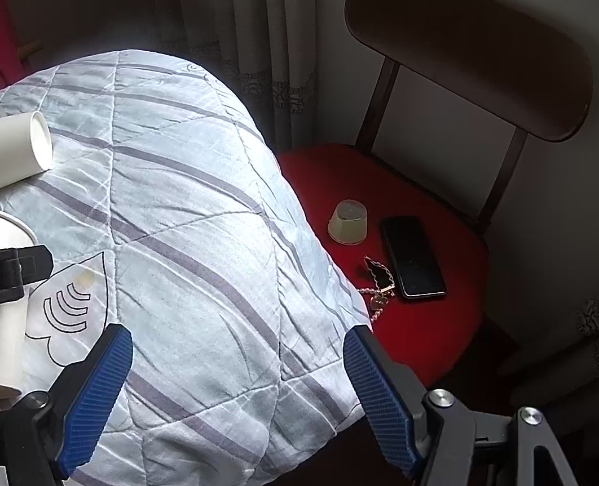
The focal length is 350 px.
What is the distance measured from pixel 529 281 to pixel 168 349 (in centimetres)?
74.0

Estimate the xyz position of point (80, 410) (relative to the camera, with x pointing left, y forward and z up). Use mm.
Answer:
(51, 65, -42)

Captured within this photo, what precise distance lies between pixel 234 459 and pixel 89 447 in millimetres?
137

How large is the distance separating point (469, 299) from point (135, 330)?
1.581 feet

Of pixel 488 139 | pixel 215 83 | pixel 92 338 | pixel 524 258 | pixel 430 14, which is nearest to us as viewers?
pixel 92 338

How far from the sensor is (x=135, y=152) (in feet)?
0.77

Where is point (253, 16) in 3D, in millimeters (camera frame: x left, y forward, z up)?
(84, 678, 524)

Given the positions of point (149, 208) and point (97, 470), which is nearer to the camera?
point (97, 470)

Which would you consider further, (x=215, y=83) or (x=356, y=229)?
(x=356, y=229)

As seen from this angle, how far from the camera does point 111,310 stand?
0.517ft

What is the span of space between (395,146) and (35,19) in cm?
133.8

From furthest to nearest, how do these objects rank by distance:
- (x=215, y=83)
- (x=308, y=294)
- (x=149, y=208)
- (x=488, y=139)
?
(x=488, y=139), (x=215, y=83), (x=308, y=294), (x=149, y=208)

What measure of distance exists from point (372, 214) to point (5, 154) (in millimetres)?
520

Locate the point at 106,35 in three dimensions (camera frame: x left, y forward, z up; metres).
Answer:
(0.753, 1.087, 0.873)

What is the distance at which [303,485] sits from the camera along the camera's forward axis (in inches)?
23.69

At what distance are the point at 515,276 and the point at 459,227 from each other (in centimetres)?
23.5

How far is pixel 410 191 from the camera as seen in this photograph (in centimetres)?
61.6

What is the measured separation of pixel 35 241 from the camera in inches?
6.12

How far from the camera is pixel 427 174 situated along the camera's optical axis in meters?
0.70

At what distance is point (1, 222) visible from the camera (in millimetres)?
128

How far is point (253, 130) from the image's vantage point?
269mm

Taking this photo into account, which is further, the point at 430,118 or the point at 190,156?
the point at 430,118

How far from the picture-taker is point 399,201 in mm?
598
